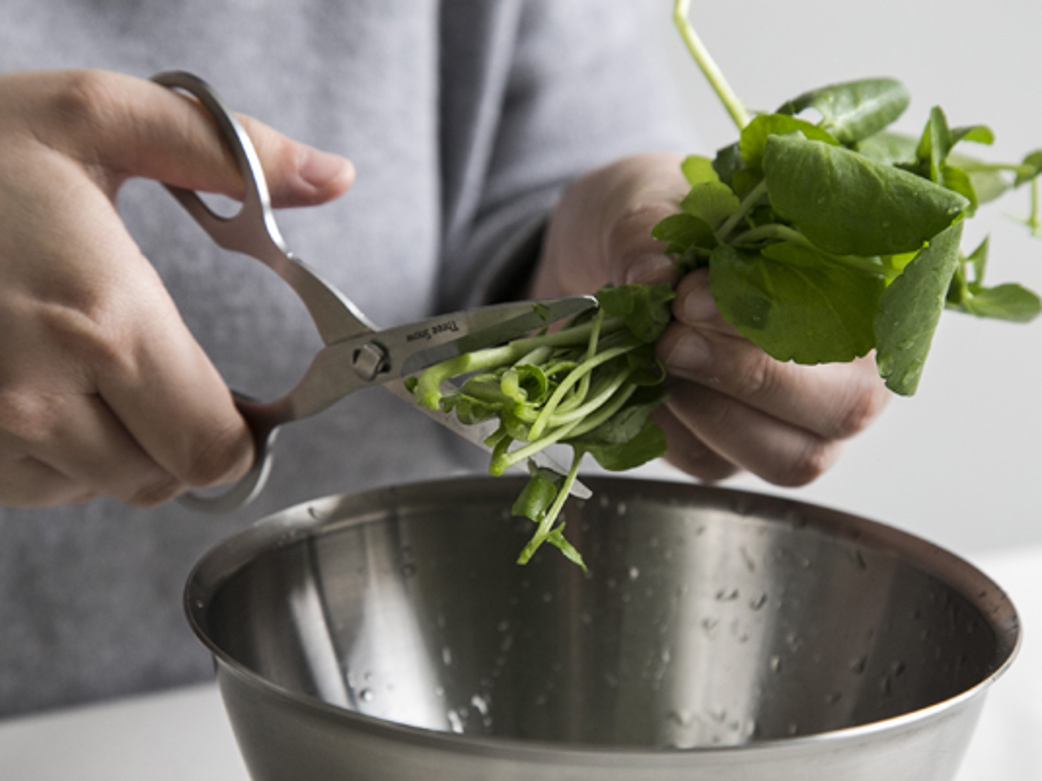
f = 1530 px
(1) Okay, and how long is the scissors located at (x=339, y=322)? Tell me briefly.
Solution: Physically, the scissors located at (x=339, y=322) is about 0.174 metres in length.
(2) the scissors located at (x=339, y=322) how wide
Tell me briefly.
Solution: Side to side, the width of the scissors located at (x=339, y=322) is about 0.076 metres.
(3) Distance of the scissors located at (x=339, y=322) from the lens? Tell me briefly.
Solution: Seen from the camera, the scissors located at (x=339, y=322) lies at a depth of 0.443 metres.
